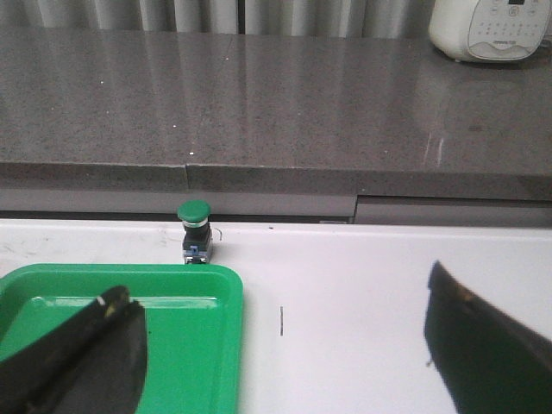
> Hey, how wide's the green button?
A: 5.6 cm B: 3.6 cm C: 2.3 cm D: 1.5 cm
B
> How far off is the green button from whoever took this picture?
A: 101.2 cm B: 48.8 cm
B
